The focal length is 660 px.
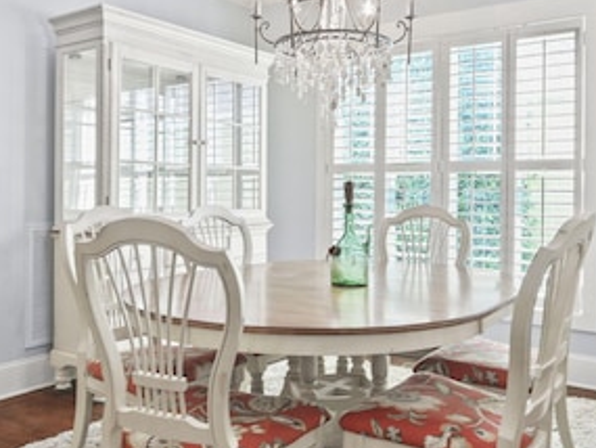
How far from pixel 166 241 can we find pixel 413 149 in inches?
120

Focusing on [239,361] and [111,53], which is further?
[111,53]

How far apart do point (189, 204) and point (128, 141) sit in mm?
581

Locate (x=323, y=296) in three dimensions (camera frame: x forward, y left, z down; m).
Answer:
(2.16, -0.08, 0.23)

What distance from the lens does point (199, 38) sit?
3.78 meters

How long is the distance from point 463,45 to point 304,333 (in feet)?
9.62

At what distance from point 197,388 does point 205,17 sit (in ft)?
10.7

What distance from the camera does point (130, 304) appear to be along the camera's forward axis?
1668 millimetres

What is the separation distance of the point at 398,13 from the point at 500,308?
2825 millimetres

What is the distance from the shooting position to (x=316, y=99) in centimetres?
466

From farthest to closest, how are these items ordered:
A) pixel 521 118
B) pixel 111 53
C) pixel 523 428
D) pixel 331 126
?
pixel 331 126 → pixel 521 118 → pixel 111 53 → pixel 523 428

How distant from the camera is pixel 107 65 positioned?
3297mm

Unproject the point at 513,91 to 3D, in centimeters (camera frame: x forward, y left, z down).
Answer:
(392, -126, -79)

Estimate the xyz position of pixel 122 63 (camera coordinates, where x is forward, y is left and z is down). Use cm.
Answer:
(337, 93, -85)

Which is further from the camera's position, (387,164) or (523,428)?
(387,164)

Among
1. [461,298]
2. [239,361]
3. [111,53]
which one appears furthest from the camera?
[111,53]

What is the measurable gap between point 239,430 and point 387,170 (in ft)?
9.61

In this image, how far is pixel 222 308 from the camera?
72.4 inches

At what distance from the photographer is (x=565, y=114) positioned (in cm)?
378

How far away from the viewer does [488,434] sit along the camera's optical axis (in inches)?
68.3

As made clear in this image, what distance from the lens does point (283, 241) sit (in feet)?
16.1

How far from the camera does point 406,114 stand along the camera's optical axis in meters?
4.29
